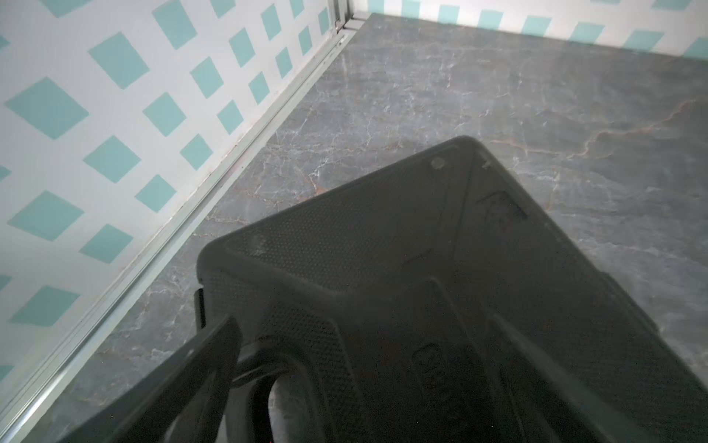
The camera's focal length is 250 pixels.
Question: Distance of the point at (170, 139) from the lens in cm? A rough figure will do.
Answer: 27 cm or so.

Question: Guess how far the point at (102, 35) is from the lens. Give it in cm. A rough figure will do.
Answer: The point at (102, 35) sits about 20 cm away.

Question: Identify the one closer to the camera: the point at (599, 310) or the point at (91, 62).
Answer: The point at (599, 310), by the look of it.

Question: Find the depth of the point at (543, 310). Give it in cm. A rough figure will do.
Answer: Depth: 10 cm.

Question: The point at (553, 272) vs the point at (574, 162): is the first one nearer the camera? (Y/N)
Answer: Y

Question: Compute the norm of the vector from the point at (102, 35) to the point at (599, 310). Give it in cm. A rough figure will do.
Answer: That's roughly 36 cm.

